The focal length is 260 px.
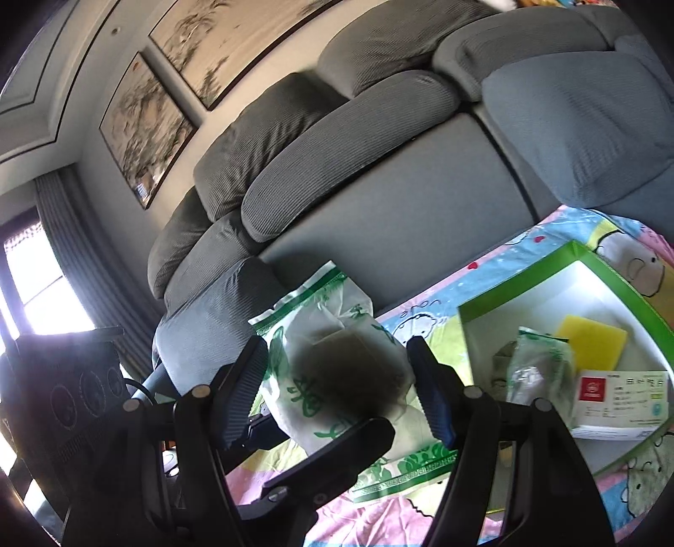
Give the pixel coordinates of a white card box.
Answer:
(619, 400)

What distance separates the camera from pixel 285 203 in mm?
643

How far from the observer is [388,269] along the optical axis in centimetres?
63.8

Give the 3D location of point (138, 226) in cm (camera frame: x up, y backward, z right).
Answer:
(27.2, -110.3, -111.8)

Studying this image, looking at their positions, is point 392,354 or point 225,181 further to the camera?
point 225,181

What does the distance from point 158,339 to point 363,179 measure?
0.938 metres

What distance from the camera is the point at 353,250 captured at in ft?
2.159

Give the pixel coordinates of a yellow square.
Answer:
(590, 341)

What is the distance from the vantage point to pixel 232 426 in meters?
0.068

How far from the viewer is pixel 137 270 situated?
49.87 inches

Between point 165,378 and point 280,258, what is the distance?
0.778 meters

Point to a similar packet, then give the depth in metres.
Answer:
(539,370), 0.140 metres

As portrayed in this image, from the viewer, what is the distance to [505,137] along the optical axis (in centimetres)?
45.0

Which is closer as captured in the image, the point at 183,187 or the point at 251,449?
the point at 251,449

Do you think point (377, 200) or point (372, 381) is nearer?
point (372, 381)

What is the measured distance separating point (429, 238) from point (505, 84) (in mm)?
401

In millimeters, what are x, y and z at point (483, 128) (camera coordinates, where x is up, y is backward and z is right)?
(351, -476, 346)

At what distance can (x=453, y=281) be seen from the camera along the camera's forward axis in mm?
493

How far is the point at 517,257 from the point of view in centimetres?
39.1

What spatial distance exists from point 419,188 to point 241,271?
0.491m
